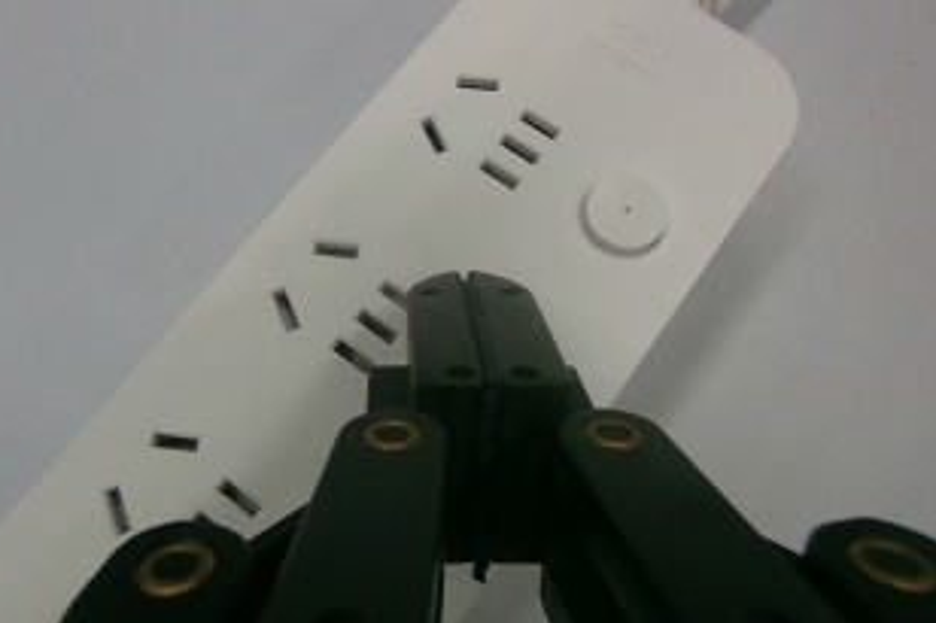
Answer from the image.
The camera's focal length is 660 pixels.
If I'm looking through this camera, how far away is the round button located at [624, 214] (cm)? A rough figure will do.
11 centimeters.
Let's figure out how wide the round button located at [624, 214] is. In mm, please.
14 millimeters.
